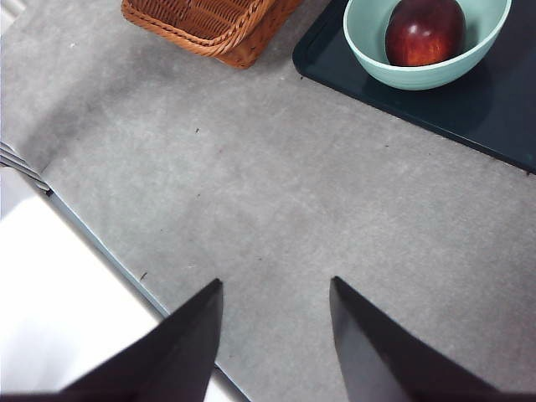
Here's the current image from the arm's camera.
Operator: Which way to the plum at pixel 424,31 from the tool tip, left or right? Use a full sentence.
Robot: The plum at pixel 424,31 lies to the gripper's right.
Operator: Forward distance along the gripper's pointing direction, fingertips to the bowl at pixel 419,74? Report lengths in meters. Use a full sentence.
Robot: Projected onto the approach axis, the distance from the fingertips to the bowl at pixel 419,74 comes to 0.18 m.
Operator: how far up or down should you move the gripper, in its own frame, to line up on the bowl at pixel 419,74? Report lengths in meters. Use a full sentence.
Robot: The up/down offset of the bowl at pixel 419,74 from the tool axis, in the gripper frame, is 0.06 m up.
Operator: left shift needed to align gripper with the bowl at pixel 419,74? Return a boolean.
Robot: false
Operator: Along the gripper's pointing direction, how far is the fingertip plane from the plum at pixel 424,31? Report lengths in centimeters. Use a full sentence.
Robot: The axial distance from the jaws to the plum at pixel 424,31 is 20 cm.
